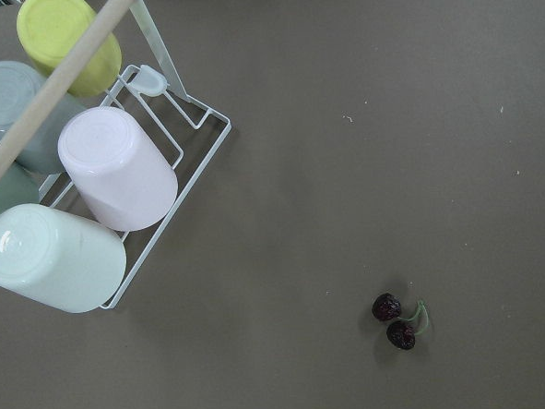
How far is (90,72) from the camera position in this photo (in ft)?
1.155

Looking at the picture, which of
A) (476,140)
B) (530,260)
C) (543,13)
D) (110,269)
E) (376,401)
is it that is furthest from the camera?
(543,13)

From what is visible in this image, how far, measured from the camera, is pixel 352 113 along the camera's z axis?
1.522 ft

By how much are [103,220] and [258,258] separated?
15.7 cm

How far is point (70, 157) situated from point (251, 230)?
7.77 inches

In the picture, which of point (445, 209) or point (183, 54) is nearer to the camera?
point (445, 209)

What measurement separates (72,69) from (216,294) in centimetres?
23.7

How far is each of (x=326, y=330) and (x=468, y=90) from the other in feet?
0.984

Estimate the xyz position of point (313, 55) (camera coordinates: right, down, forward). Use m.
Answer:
(0.045, -0.165, 0.479)

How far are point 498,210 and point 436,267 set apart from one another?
0.089 metres

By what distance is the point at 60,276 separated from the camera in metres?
0.281

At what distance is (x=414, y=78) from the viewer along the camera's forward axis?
473 millimetres

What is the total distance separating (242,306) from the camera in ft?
1.373

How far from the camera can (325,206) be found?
0.441 meters

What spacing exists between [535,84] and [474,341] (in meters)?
0.285

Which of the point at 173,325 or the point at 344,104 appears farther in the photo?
the point at 344,104

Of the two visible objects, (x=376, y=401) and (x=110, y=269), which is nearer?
(x=110, y=269)

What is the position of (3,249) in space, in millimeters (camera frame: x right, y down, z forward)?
(-170, 28, 268)

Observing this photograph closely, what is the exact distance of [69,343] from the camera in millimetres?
410

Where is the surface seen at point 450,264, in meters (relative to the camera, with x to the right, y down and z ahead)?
(0.177, 0.060, 0.428)

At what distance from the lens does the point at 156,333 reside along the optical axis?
41.3cm

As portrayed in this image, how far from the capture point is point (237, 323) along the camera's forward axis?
41.5 centimetres

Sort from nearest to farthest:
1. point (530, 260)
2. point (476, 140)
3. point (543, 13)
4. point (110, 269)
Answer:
point (110, 269) < point (530, 260) < point (476, 140) < point (543, 13)
